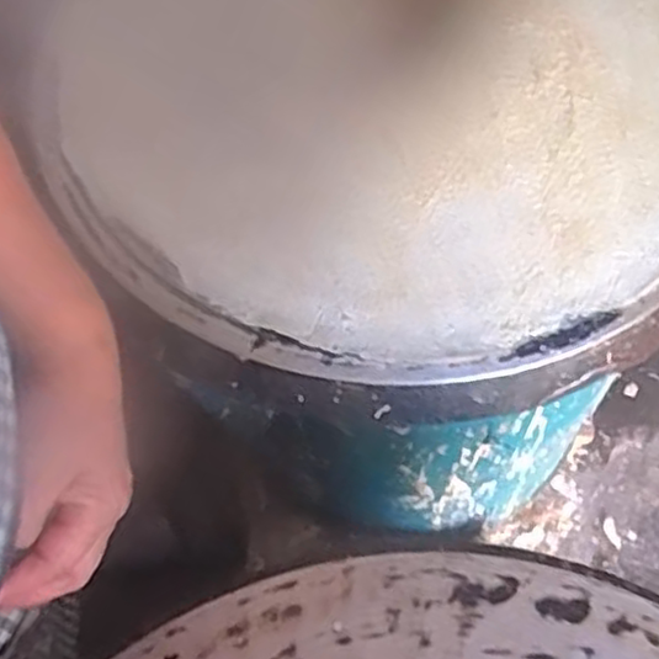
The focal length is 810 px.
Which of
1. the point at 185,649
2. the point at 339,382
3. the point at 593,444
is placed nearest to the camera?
the point at 185,649

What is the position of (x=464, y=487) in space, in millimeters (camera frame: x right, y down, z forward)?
(158, 181, 929)

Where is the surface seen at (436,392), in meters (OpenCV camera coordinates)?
(0.079, 0.045, 0.588)

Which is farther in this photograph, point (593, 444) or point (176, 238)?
point (593, 444)

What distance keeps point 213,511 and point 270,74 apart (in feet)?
2.338

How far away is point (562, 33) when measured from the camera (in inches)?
28.00

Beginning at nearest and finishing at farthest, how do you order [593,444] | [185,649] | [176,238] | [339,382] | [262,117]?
[185,649] → [339,382] → [176,238] → [262,117] → [593,444]

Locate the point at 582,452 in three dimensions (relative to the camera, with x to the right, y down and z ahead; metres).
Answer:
(0.409, 0.198, 1.280)

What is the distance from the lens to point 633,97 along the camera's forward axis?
67.6 centimetres

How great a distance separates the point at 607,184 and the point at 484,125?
11.4 cm

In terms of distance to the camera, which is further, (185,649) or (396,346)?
(396,346)

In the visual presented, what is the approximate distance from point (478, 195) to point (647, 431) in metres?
0.826

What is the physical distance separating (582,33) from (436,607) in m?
0.513

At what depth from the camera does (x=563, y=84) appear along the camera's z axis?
68.5 cm

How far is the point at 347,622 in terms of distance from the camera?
49.4cm

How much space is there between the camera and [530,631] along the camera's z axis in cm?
48.2

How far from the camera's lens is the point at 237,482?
1237 mm

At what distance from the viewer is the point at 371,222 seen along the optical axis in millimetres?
639

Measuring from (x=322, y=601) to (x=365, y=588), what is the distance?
1.07 inches

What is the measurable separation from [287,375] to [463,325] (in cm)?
13.4

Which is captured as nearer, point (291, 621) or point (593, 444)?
point (291, 621)

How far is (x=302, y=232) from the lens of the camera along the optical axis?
64.8cm

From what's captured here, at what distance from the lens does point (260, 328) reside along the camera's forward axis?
0.607m
